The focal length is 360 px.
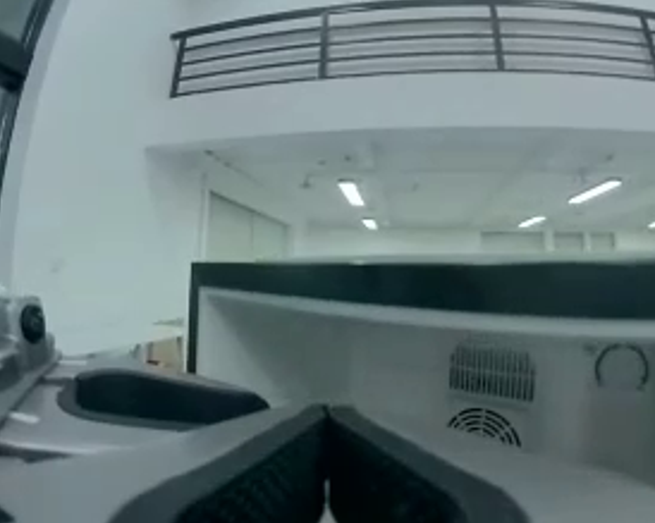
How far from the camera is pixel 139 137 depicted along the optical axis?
3.00 meters

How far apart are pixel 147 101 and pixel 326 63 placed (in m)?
1.73

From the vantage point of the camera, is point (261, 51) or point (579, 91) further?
point (261, 51)

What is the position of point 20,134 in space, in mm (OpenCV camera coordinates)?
(-2136, -835, 1967)

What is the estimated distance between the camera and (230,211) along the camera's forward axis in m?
5.07

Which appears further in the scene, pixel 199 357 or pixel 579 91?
pixel 579 91

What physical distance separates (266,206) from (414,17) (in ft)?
13.00

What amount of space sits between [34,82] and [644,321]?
124.68 inches

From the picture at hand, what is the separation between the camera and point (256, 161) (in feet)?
14.09

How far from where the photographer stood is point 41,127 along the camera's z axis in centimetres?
202.3

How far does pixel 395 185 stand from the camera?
4.70 meters

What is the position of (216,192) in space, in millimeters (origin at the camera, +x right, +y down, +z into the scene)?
(-1461, -896, 4552)

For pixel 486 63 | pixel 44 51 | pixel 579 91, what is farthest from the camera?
pixel 486 63

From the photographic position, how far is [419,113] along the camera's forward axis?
8.366 feet

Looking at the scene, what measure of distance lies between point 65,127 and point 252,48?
183.2 cm

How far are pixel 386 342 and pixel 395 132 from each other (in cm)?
251.8

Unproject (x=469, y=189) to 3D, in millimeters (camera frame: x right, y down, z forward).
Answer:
(1939, -961, 4629)

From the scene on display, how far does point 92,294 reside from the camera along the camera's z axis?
8.552 feet

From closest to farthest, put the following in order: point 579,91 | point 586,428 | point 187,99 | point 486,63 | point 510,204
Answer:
1. point 586,428
2. point 579,91
3. point 486,63
4. point 187,99
5. point 510,204

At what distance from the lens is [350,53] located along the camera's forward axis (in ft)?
9.48

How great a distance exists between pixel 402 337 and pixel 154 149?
11.166ft

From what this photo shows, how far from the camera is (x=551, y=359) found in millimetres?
295

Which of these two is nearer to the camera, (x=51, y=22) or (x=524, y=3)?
(x=51, y=22)
